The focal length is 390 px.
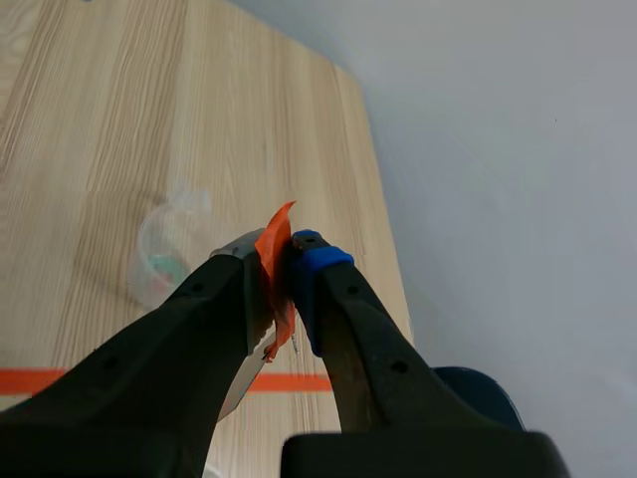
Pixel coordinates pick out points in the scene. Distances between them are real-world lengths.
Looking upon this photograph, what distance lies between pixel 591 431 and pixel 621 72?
3.769ft

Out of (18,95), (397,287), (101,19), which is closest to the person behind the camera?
(18,95)

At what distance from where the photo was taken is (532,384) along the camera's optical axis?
123.7cm

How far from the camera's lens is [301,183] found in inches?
24.23

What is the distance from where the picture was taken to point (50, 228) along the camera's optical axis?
369 millimetres

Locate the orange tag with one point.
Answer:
(276, 261)

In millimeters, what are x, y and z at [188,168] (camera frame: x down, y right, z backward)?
(-87, -174, -498)

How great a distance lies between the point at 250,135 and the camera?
0.593 metres

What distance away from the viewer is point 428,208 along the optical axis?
39.53 inches

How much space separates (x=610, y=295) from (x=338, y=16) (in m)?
0.914

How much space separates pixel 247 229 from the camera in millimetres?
512

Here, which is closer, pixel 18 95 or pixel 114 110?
pixel 18 95

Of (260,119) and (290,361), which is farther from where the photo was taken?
(260,119)

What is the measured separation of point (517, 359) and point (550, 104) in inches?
31.34

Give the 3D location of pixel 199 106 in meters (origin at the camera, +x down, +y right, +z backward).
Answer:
(-0.187, -0.179, -0.556)

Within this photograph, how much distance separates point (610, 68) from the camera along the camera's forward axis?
26.85 inches

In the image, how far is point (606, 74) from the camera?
2.260 ft

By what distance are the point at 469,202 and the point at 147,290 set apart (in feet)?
2.588
